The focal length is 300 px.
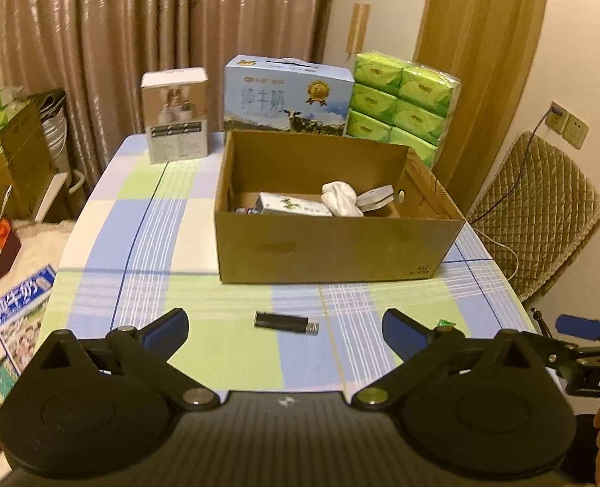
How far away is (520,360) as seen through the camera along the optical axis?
0.227 ft

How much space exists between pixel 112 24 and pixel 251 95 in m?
1.119

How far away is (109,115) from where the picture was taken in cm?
123.5

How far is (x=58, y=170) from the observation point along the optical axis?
1.101 meters

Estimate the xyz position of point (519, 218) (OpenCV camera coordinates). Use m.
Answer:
(0.731, -0.079, 0.788)

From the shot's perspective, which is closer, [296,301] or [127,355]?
[127,355]

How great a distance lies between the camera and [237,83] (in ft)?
1.802

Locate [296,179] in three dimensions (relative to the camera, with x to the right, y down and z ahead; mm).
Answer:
(-5, -117, 535)

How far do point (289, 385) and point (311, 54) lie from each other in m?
1.496

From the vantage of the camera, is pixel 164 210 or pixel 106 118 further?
pixel 106 118

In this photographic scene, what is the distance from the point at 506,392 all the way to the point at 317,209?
0.441 metres

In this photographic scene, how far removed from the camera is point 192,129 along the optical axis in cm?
55.7

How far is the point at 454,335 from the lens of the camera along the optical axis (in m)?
0.088

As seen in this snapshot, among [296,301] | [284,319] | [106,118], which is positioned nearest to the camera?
[284,319]

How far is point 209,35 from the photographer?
43.31 inches

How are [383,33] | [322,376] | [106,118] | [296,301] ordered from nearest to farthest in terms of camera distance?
[322,376] < [296,301] < [383,33] < [106,118]

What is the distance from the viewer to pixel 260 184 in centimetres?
53.6

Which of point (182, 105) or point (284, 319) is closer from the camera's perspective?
point (284, 319)

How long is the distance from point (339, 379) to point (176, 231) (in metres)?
0.334

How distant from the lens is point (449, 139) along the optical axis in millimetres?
835

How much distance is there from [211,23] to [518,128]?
137.1 centimetres

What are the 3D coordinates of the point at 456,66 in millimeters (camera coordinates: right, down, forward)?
(454, -502, 653)

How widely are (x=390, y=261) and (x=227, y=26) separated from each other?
1.329m
